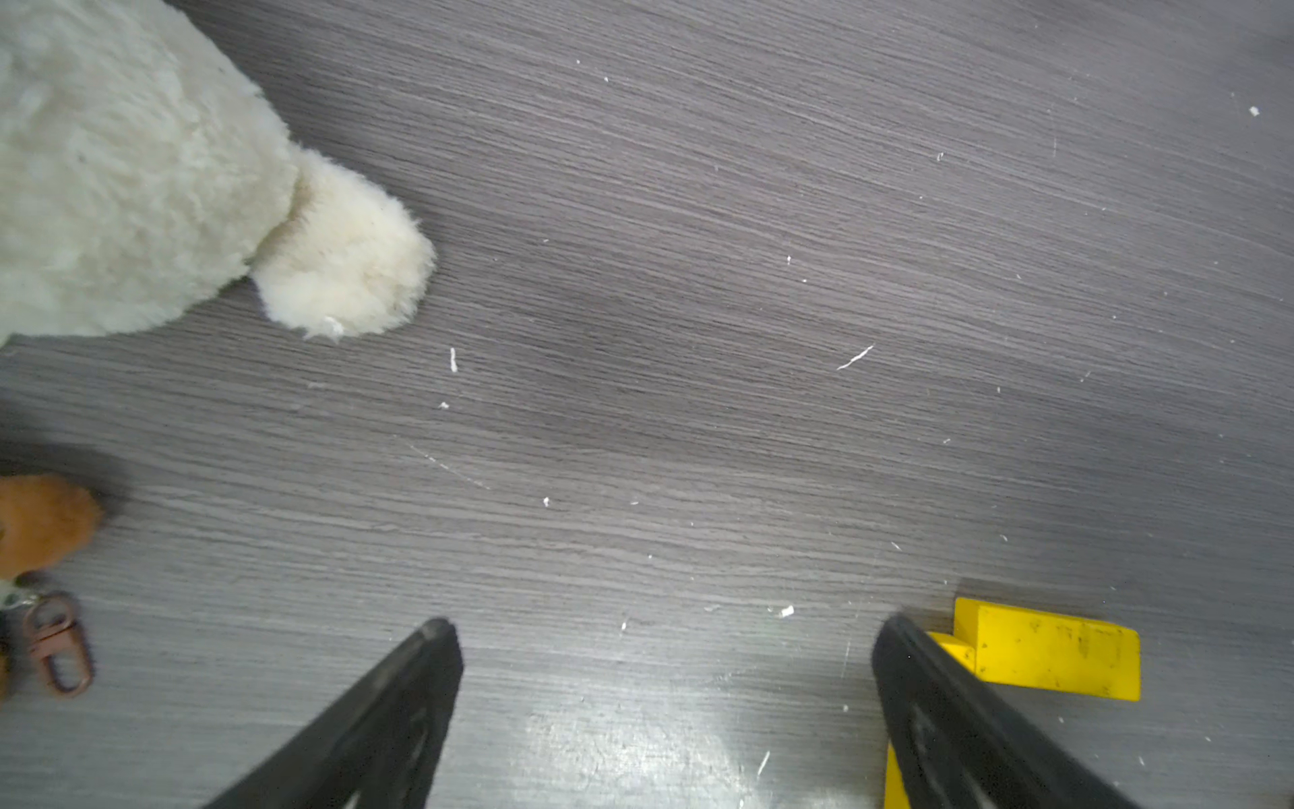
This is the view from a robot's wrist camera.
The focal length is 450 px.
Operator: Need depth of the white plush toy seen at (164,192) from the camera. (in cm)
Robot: 12.0 centimeters, roughly.
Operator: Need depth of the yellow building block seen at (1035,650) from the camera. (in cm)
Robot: 20.4 centimeters, roughly.
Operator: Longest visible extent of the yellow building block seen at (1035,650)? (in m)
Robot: I'd say 0.092 meters.
